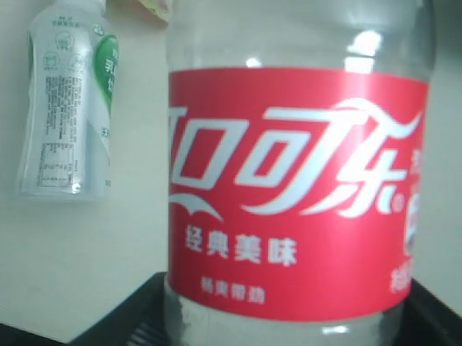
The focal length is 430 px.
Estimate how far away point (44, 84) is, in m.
0.314
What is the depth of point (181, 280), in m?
0.086
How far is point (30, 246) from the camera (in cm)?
36.8
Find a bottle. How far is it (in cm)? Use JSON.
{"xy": [299, 88], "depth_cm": 7.2}
